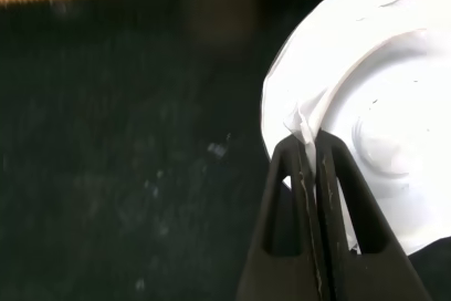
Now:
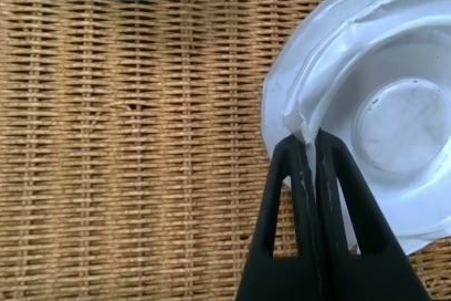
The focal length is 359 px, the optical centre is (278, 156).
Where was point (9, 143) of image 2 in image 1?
out of view
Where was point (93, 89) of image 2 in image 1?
out of view
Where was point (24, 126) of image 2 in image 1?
out of view
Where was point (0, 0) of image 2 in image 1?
out of view
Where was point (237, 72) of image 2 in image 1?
out of view
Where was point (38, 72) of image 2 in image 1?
out of view
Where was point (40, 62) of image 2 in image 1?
out of view
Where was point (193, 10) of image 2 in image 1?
out of view
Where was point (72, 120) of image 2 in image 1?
out of view
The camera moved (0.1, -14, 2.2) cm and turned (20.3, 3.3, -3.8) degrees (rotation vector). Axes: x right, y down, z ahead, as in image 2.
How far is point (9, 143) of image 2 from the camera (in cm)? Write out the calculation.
In image 1: out of view, so can't triangulate
Depth ≈ 19.3 cm
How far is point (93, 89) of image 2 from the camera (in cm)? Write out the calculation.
In image 1: out of view, so can't triangulate
Depth ≈ 20.7 cm
